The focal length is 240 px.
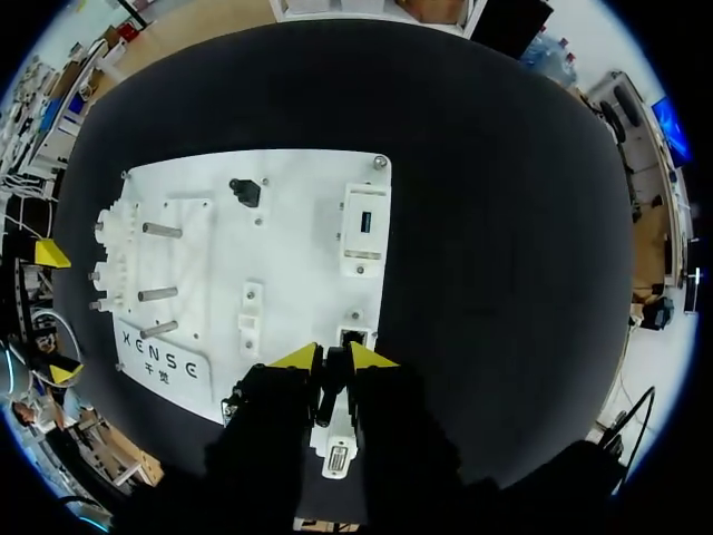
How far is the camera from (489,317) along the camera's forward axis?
16.1cm

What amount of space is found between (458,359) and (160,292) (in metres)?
0.242

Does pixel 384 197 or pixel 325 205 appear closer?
pixel 384 197

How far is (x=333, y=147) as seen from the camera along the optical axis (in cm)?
16.9

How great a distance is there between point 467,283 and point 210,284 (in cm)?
20.1

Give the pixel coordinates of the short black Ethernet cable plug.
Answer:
(331, 388)

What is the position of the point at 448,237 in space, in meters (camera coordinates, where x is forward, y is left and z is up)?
(0.164, -0.078, 0.017)

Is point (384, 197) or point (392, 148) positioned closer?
point (384, 197)

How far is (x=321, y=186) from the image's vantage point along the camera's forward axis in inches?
6.45

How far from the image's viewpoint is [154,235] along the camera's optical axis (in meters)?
0.170

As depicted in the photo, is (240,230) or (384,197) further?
(240,230)

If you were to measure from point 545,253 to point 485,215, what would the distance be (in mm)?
77

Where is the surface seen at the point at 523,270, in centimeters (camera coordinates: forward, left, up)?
(15.9, -15.3, -0.8)

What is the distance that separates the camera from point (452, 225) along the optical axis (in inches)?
6.46

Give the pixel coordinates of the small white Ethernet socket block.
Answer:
(353,336)

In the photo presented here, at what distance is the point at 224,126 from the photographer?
0.174 metres

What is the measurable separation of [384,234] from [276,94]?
16.7cm

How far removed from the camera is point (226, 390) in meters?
0.165

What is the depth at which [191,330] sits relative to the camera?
16.4cm
